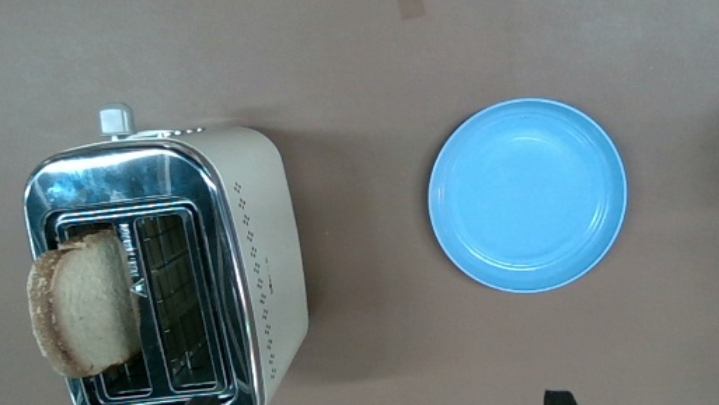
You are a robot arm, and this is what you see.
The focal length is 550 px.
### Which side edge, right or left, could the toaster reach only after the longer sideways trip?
right

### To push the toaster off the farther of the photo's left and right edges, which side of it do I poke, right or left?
left

